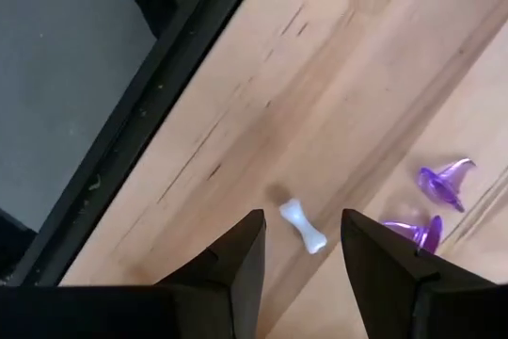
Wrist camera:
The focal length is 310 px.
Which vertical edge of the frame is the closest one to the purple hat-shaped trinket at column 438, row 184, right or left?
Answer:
right
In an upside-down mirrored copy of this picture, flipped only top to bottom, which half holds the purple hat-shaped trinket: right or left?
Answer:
right
